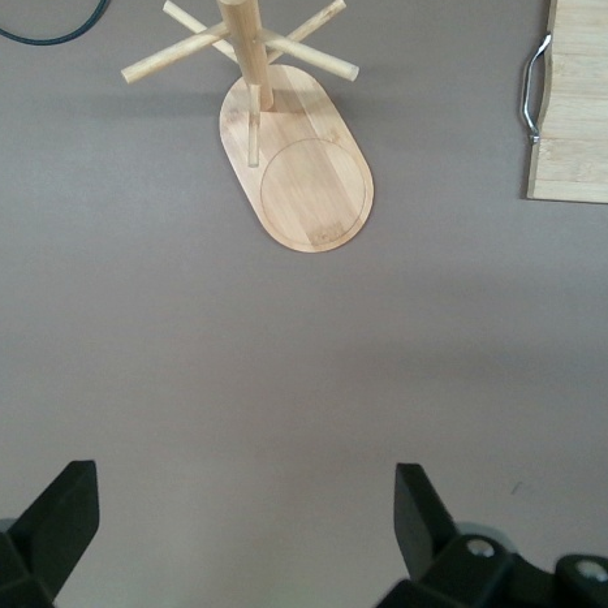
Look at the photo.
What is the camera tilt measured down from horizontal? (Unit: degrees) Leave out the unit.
81

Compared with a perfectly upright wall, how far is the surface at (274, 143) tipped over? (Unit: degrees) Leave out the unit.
90

